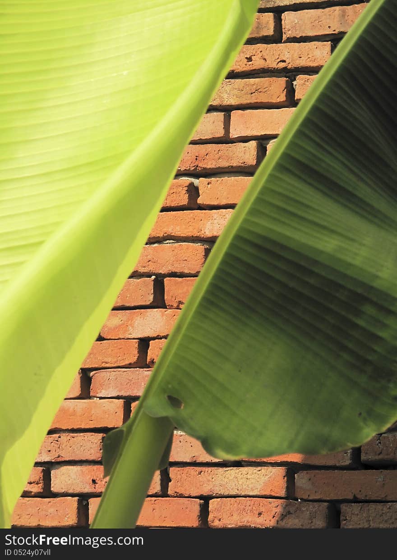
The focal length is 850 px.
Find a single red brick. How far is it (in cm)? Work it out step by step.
Pixel: (267, 513)
Edge pixels: (209, 512), (329, 516)
Span in pixels = sqrt((329 - 209)^2 + (516 - 512)^2) = 120 px
Physical span ≈ 20.3 cm
Depth = focal length * physical span / span in pixels = 850 * 20.3 / 120 = 143.8 cm
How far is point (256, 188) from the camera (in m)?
1.014
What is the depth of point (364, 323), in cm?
98.6
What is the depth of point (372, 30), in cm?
101.9
